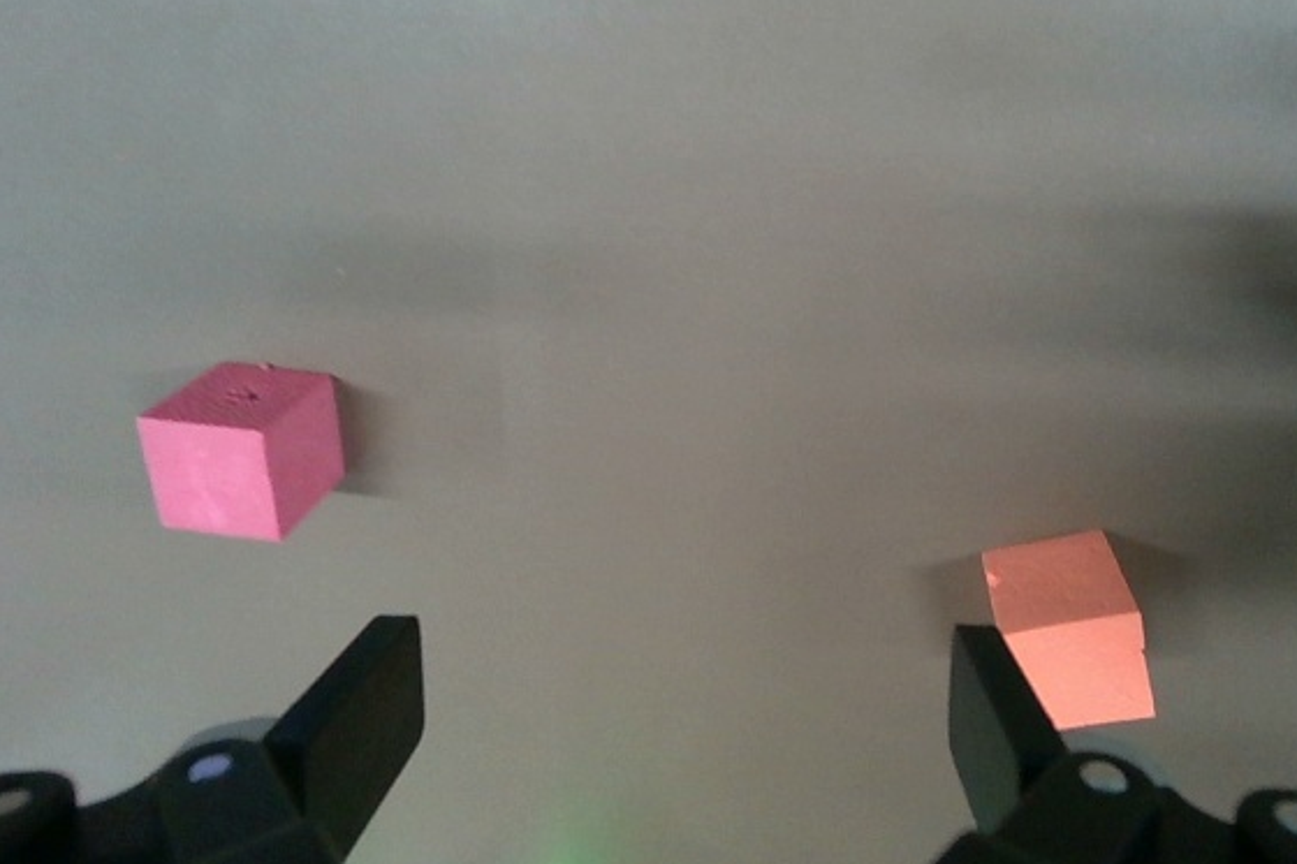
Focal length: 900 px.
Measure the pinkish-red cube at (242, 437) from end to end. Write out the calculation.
True size ≈ 8.5 cm
Edges: (242, 364), (242, 538)
Size in pixels = 538 - 364 = 174 px
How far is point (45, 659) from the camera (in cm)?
54.1
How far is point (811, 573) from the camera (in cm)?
45.9
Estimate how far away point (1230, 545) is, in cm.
42.9
